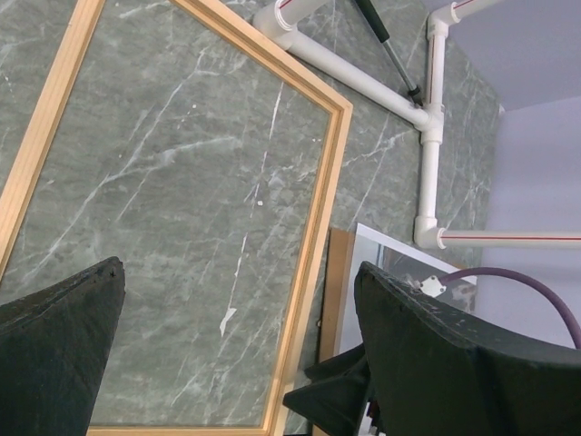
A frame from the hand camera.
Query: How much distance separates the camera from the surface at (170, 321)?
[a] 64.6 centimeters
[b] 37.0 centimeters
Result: b
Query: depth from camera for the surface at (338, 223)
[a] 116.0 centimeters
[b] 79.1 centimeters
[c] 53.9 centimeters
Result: c
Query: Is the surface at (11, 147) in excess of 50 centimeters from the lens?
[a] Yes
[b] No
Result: b
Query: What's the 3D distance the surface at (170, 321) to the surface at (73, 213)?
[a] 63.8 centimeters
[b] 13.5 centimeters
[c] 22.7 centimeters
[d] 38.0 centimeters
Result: b
